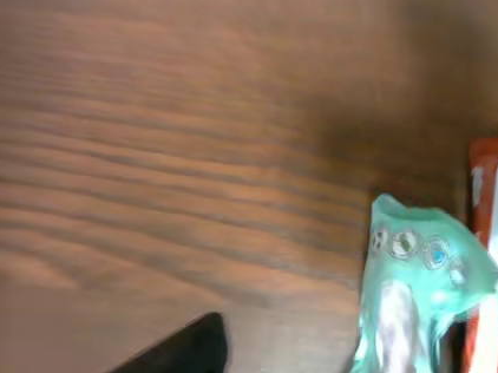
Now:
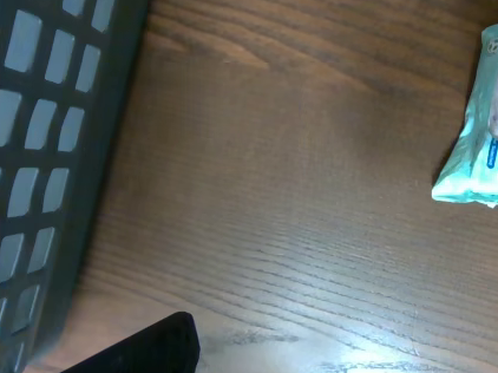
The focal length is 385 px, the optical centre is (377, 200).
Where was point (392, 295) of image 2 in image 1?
out of view
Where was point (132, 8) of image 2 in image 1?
out of view
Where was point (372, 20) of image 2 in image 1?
[217, 204]
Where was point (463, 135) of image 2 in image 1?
[357, 358]
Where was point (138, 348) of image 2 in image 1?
on the gripper
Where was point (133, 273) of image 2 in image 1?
out of view
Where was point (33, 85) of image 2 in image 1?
out of view
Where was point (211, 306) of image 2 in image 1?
out of view
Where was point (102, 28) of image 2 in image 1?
out of view
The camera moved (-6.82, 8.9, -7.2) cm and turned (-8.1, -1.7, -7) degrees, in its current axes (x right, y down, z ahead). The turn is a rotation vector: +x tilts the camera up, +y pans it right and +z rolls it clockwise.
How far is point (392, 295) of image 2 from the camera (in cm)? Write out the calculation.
Same point in image 1: out of view, so can't triangulate
Depth ≈ 27.2 cm
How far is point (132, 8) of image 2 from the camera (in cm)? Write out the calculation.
Same point in image 1: out of view, so can't triangulate
Depth ≈ 24.2 cm
